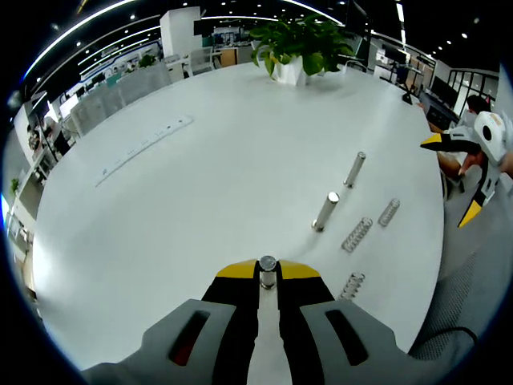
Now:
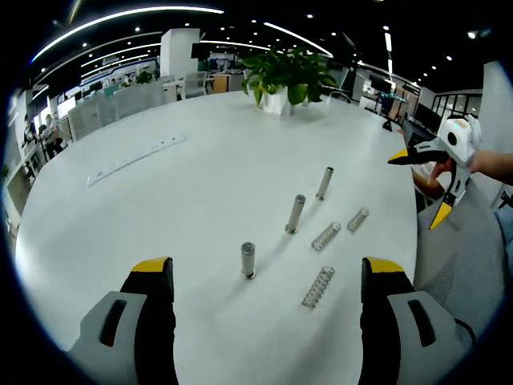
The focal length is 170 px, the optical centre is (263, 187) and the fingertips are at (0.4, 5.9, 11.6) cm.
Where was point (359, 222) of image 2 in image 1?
[390, 215]
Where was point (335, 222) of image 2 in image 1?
[366, 218]
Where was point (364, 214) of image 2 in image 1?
[395, 206]
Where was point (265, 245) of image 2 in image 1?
[292, 246]
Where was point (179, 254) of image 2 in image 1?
[205, 254]
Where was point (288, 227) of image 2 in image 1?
[316, 225]
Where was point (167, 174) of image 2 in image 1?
[176, 163]
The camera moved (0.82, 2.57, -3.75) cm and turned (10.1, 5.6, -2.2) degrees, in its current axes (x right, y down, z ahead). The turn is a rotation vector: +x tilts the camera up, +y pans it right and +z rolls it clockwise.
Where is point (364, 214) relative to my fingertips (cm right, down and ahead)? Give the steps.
Same point in image 1: (395, 206)
Lens distortion: large, but it has little effect on this depth
With the camera's turn undone = (395, 206) rotated by (-10.1, -5.6, 2.2) degrees = (373, 240)
Parallax in y = 240 - 214 = 26 px
Pixels from centre = 240 - 187 = 53 px
Depth = (focal length · move down - pixels from centre · move ahead) / parallax = (170 · 2.57 - 53 · (-3.75)) / 26 = (436.9 - (-198.75)) / 26 = 635.65 / 26 = 24.4 cm
Right of the camera ≈ 16.7 cm
Down from the camera ≈ 4.5 cm
From the fingertips = (right, down, depth) - fingertips = (16.7, 4.5, 24.4) - (0.4, 5.9, 11.6) = (16.3, -1.4, 12.8) cm
Between the fingers? no
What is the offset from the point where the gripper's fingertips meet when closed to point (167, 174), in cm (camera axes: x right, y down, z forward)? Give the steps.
Same point in image 1: (176, 163)
Lens distortion: large, but it has little effect on this depth
With the camera's turn undone = (176, 163) rotated by (-10.1, -5.6, 2.2) degrees = (155, 189)
Parallax in y = 189 - 174 = 15 px
Pixels from centre = 189 - 187 = 2 px
Depth = (focal length · move down - pixels from centre · move ahead) / parallax = (170 · 2.57 - 2 · (-3.75)) / 15 = (436.9 - (-7.5)) / 15 = 444.4 / 15 = 29.6 cm
Right of the camera ≈ -18.9 cm
Down from the camera ≈ -2.6 cm
From the fingertips = (right, down, depth) - fingertips = (-18.9, -2.6, 29.6) - (0.4, 5.9, 11.6) = (-19.3, -8.5, 18.0) cm
Between the fingers? no
